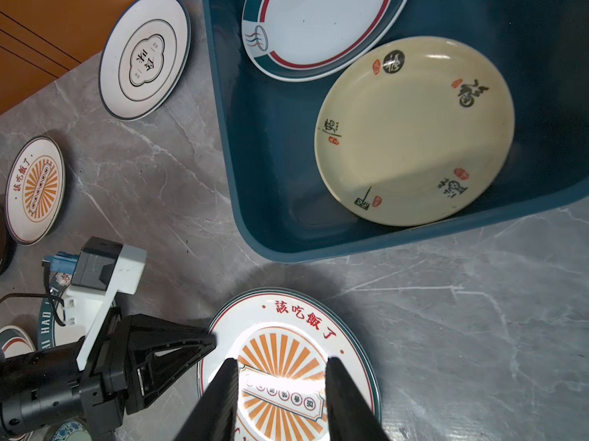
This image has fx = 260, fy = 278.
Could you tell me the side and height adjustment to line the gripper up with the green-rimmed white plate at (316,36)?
34 mm right and 132 mm up, then it's aligned.
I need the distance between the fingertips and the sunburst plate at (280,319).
Close to 162 mm.
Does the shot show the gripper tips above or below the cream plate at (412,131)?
The gripper tips appear below the cream plate at (412,131) in the shot.
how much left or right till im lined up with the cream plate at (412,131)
Looks like 115 mm right.
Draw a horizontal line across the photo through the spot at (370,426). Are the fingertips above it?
Yes.
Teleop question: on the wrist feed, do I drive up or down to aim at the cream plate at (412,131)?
Up in the wrist-cam view.
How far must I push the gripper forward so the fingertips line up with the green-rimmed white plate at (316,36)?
Still 261 mm.
